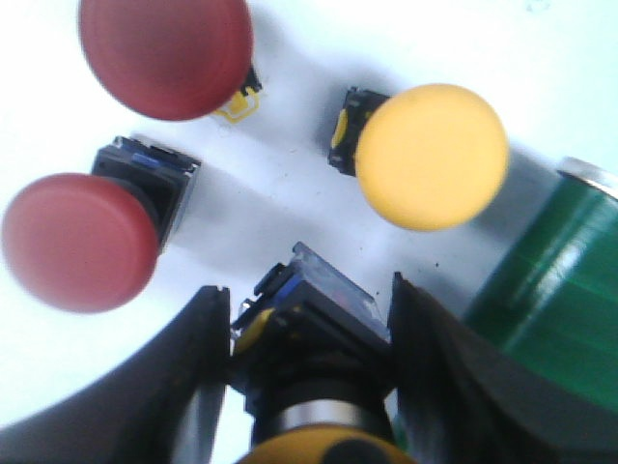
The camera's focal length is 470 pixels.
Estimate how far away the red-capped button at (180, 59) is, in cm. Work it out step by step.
Real span ≈ 3.7 cm
Edges: (88, 59), (250, 59)
Span in the image = 250 - 88 = 162 px
Depth = focal length × real span / span in the image = 470 × 3.7 / 162 = 10.7 cm
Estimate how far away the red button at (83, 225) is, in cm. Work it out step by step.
Real span ≈ 3.6 cm
Edges: (63, 307), (95, 177)
Span in the image = √((95 - 63)² + (307 - 177)²) = 134 px
Depth = focal length × real span / span in the image = 470 × 3.6 / 134 = 12.6 cm
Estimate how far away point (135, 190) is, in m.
0.14
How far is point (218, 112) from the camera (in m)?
0.15
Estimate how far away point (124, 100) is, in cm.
11.3
